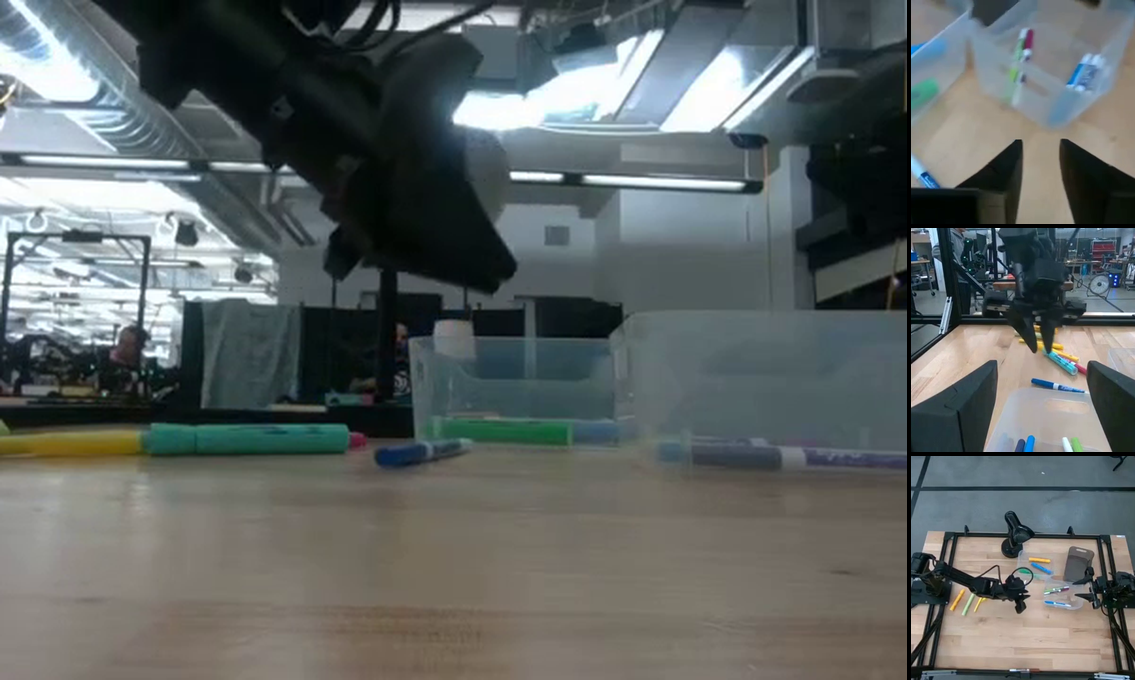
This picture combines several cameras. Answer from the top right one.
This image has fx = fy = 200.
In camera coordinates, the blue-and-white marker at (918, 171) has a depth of 180 millimetres.
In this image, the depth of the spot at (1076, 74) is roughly 274 millimetres.
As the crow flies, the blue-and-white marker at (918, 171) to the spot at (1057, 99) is 143 millimetres.
